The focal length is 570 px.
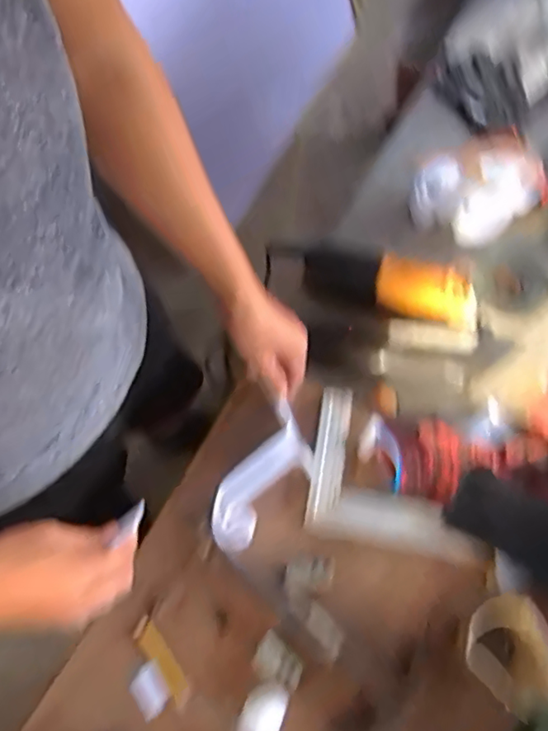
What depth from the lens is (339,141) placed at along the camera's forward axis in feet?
5.59

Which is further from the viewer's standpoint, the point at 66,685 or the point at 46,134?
the point at 66,685

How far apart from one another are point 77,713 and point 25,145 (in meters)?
0.56

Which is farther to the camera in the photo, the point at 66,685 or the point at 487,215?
the point at 487,215

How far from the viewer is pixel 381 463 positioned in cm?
64.4

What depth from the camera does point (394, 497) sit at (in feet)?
2.07

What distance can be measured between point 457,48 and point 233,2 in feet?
3.23

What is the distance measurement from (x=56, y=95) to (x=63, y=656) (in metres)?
1.45

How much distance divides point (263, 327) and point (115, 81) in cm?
25.7

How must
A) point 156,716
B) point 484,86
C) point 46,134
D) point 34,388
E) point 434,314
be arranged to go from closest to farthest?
1. point 46,134
2. point 34,388
3. point 156,716
4. point 434,314
5. point 484,86

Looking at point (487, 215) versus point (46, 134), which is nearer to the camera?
point (46, 134)

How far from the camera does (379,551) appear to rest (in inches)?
24.41

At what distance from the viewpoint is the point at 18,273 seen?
0.35 m

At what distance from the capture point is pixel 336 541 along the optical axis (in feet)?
2.05

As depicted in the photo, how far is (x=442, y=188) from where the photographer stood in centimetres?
75.3

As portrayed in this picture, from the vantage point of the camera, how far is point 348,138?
5.572 feet

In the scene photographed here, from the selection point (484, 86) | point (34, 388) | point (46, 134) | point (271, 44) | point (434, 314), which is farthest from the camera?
point (271, 44)

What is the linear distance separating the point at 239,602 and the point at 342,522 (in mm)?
139

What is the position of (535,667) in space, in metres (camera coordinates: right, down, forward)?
(0.236, 0.273, 0.518)

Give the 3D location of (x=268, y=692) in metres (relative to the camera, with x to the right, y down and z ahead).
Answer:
(-0.005, 0.321, 0.563)

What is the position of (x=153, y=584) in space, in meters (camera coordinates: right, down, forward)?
(-0.131, 0.239, 0.625)

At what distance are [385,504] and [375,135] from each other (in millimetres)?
1317

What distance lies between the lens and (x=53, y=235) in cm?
36.8
